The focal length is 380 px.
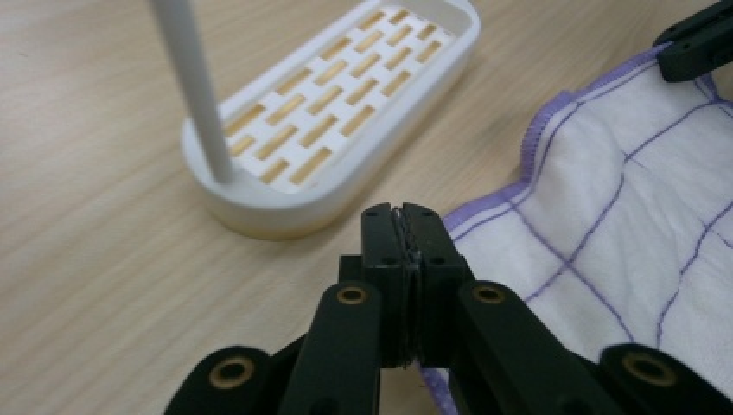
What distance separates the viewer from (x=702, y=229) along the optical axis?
16.7 centimetres

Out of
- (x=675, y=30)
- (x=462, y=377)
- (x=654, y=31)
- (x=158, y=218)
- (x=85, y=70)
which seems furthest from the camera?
(x=654, y=31)

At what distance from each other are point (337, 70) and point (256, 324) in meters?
0.118

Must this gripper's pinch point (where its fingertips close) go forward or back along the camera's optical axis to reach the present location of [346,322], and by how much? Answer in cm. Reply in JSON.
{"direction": "back", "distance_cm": 4.9}

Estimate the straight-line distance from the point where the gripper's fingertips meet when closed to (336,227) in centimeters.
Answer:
4.3

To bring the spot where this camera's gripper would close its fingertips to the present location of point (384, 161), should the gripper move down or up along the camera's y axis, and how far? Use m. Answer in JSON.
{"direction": "up", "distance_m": 0.026}

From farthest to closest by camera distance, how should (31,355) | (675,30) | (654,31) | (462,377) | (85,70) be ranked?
1. (654,31)
2. (675,30)
3. (85,70)
4. (31,355)
5. (462,377)

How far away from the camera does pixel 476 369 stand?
0.068 metres

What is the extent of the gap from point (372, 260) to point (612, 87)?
192 millimetres

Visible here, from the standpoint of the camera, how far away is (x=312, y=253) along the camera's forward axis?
14.2 centimetres

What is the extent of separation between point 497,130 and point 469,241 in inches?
2.89

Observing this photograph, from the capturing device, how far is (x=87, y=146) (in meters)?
0.153

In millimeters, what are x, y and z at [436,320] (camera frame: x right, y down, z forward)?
(15, 24, 78)

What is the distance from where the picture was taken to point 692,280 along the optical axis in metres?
0.153

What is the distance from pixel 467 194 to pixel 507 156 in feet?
0.106

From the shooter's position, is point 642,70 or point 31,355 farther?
point 642,70

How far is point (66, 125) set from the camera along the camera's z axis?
157 mm

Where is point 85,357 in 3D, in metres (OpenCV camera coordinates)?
(-0.087, 0.047, 0.116)

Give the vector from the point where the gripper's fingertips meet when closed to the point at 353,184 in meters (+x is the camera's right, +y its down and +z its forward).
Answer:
(-0.015, -0.015, 0.029)

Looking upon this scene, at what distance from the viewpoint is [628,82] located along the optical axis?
0.200 meters

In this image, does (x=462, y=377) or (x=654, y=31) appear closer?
(x=462, y=377)

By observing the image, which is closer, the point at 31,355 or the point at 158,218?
the point at 31,355

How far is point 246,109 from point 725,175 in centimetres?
23.1

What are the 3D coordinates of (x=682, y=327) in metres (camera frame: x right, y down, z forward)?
(0.122, 0.047, 0.142)

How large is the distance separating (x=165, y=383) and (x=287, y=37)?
0.559 feet

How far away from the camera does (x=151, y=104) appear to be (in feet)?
0.550

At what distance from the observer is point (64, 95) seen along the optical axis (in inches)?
6.45
